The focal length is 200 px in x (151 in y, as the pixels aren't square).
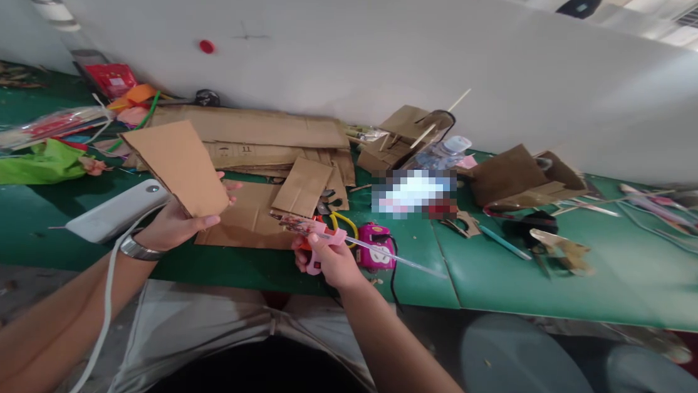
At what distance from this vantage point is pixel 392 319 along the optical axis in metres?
0.316

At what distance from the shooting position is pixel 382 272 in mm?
400

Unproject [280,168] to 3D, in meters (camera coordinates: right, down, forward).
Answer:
(-0.163, -0.089, 0.440)

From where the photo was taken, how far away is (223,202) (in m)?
0.285

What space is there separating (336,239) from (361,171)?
0.300 metres

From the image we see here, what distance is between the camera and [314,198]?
0.421m

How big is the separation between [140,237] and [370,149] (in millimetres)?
477

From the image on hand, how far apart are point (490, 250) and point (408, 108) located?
1.493 feet

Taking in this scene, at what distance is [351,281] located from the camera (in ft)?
0.999

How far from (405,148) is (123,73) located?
0.745 m

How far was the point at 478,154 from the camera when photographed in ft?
2.755

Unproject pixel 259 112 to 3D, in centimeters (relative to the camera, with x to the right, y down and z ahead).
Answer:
(-25.8, -33.0, 51.3)

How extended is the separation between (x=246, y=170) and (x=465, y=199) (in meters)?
0.603

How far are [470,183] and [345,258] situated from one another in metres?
0.523

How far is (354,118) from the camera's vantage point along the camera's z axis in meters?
0.641

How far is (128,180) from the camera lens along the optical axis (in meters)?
0.300

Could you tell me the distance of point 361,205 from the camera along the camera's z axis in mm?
485

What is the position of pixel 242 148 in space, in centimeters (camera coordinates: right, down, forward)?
(-25.0, -15.0, 41.5)
